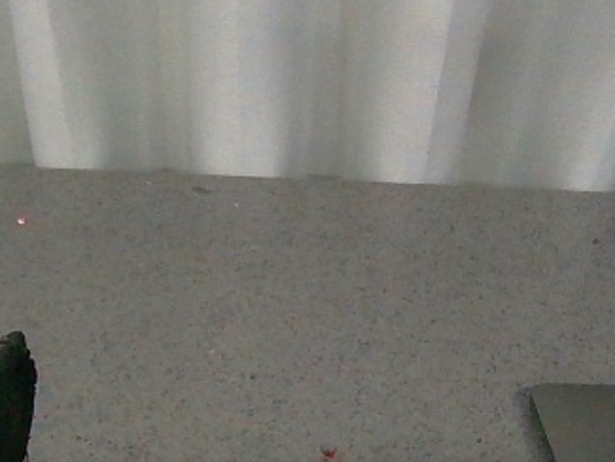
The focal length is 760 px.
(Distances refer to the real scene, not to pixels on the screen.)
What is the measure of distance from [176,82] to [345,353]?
27.4 centimetres

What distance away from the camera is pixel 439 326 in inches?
19.50

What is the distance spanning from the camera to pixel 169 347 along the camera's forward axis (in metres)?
0.458

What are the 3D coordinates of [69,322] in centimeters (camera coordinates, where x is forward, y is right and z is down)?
(47.0, -15.0, 5.8)

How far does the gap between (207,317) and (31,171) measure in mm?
242

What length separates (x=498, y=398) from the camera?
447 millimetres

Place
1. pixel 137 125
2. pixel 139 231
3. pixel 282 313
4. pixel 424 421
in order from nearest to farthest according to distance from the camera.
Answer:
pixel 424 421 → pixel 282 313 → pixel 139 231 → pixel 137 125

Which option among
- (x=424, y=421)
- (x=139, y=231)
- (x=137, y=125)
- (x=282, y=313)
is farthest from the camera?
(x=137, y=125)

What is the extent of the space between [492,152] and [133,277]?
0.327 m

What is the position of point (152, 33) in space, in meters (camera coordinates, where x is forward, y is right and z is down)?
(0.590, -0.123, -0.157)

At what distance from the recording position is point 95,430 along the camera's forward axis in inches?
15.77

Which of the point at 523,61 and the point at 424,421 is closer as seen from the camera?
the point at 424,421

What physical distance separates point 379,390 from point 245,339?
8.8 centimetres

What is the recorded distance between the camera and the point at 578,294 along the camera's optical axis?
537mm

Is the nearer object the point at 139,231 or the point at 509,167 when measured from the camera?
the point at 139,231

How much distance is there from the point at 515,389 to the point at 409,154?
23.7 cm

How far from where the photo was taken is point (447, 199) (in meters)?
0.630

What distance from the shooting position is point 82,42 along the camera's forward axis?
575mm

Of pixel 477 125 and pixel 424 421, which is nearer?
pixel 424 421

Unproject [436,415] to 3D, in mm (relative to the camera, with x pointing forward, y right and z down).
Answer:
(431, 72, 103)

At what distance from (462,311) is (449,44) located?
20.3cm

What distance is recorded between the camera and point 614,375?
18.53 inches

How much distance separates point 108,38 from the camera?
0.585 m
